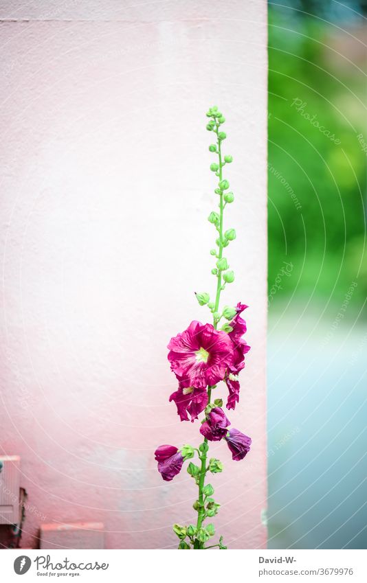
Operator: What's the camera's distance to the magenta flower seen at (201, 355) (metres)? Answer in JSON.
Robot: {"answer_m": 1.51}
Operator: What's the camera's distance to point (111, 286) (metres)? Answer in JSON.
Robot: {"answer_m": 1.72}
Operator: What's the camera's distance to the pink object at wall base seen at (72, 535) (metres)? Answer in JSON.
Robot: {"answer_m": 1.70}
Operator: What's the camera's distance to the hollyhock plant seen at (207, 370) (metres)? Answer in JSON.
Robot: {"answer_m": 1.49}
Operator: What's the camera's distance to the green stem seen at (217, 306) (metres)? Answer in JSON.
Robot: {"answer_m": 1.53}
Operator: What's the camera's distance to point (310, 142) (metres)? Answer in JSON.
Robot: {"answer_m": 1.77}
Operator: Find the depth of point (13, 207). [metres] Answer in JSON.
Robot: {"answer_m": 1.71}
